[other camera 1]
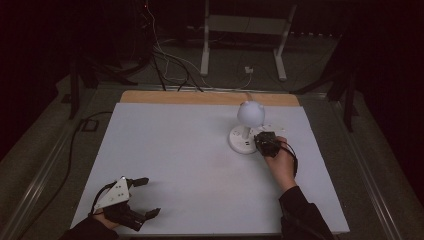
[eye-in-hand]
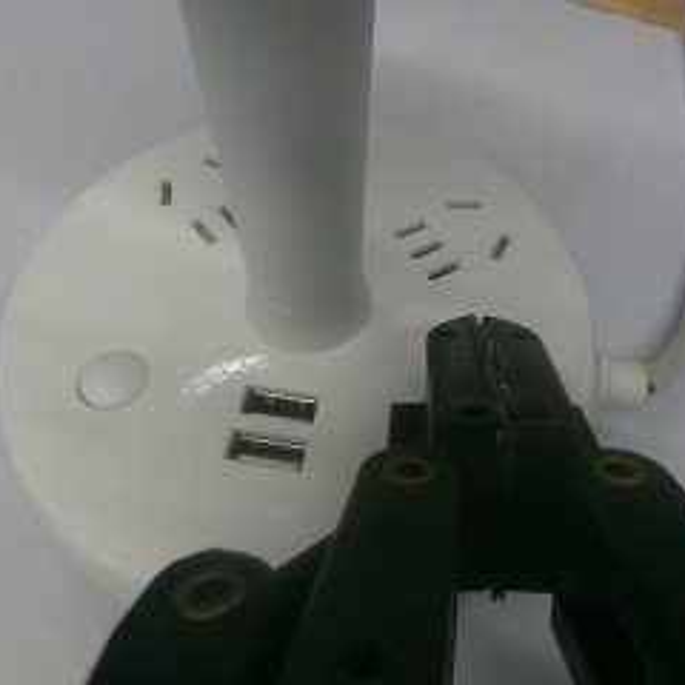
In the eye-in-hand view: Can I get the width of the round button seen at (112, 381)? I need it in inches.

0.5 in

